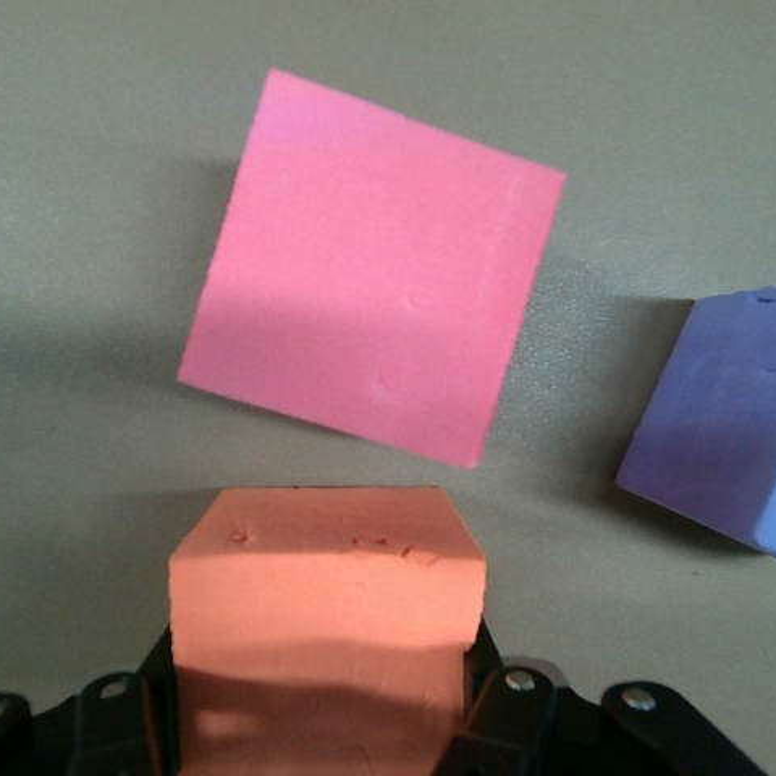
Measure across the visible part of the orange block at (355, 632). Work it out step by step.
Actual size ≈ 5.9 cm
Edge pixels: (173, 632), (476, 632)
Size in pixels = 476 - 173 = 303 px
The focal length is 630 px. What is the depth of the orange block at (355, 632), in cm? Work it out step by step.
Distance from the camera = focal length * actual size / size in pixels = 630 * 5.9 / 303 = 12.3 cm
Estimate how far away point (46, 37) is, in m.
0.164
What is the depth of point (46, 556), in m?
0.172
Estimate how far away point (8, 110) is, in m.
0.164
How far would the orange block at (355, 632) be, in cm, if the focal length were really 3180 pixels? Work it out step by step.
Distance from the camera = focal length * actual size / size in pixels = 3180 * 5.9 / 303 = 61.9 cm
